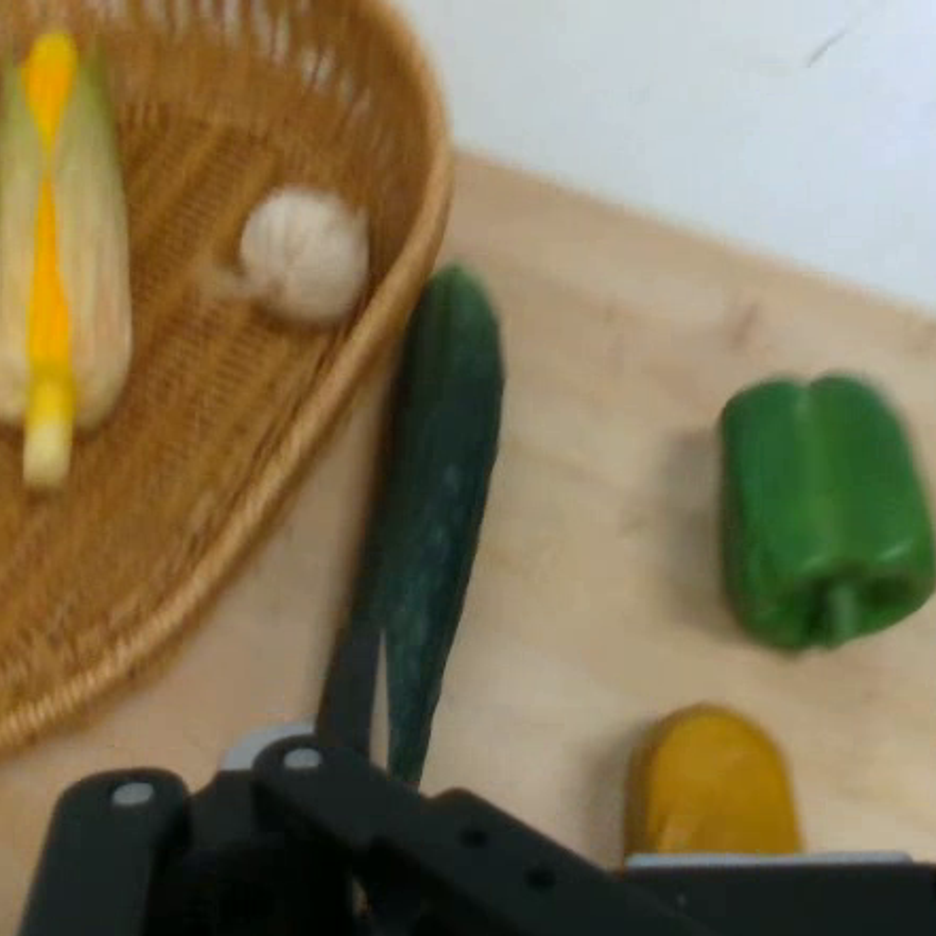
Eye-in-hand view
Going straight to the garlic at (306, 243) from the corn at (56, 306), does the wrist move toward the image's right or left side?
Right.
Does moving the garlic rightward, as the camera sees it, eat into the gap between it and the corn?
No.
